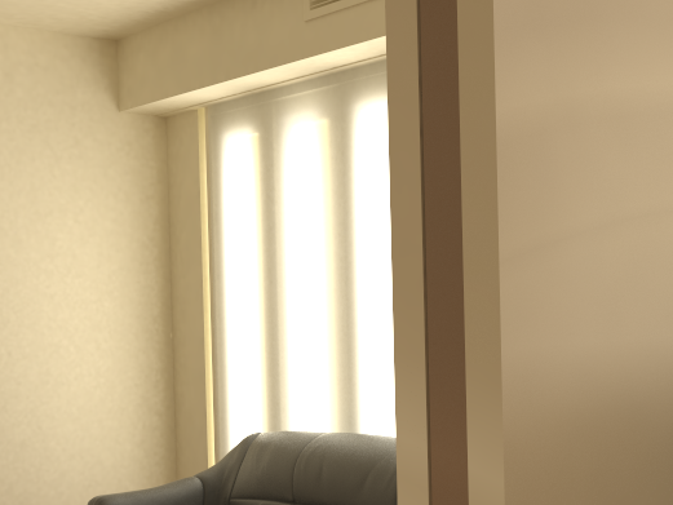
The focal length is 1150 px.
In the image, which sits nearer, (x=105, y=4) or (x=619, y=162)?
(x=619, y=162)

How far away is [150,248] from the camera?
6.64 m

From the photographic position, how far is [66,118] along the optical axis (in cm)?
635

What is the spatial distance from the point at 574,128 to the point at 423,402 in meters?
0.23

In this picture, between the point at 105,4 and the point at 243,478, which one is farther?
the point at 105,4

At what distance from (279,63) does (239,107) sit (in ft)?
2.65

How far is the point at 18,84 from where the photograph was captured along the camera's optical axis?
20.3 ft

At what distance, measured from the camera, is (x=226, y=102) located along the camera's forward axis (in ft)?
20.4

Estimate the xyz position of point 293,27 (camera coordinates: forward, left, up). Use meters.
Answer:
(5.27, 0.19, 1.01)

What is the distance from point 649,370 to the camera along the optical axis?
873 mm

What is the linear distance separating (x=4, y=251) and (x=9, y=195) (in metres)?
0.29

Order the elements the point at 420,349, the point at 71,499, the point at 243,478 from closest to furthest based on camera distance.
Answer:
1. the point at 420,349
2. the point at 243,478
3. the point at 71,499

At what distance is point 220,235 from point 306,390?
3.60 feet

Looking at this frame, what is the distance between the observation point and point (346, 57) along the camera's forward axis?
519 centimetres

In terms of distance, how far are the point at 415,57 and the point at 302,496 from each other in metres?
4.30

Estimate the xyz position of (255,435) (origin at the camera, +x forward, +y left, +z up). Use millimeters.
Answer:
(5613, 401, -903)

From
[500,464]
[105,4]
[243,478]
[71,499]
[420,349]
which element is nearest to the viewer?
[500,464]

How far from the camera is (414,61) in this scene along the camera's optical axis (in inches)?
33.1

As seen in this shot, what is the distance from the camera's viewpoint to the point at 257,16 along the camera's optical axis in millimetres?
5494

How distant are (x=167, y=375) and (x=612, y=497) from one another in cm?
596

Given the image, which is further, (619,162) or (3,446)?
(3,446)

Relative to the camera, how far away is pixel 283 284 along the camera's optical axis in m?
5.81

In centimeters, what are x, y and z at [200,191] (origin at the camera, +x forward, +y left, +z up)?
(646, 75, 34)
